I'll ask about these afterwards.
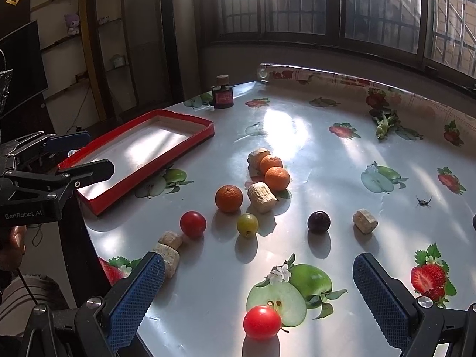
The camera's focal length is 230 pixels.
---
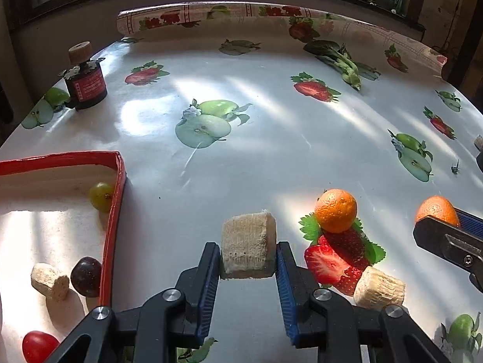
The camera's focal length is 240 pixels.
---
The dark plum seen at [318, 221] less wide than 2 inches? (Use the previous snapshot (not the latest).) yes
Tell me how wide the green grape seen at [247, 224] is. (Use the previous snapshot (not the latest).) The span of the green grape seen at [247, 224] from edge to edge is 1.0 inches.
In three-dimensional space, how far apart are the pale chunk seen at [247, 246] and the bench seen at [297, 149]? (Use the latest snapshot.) The pale chunk seen at [247, 246] and the bench seen at [297, 149] sit about 6.3 inches from each other.
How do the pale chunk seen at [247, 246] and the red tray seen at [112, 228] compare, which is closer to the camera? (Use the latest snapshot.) Measured from the camera, the closer of the pale chunk seen at [247, 246] and the red tray seen at [112, 228] is the pale chunk.
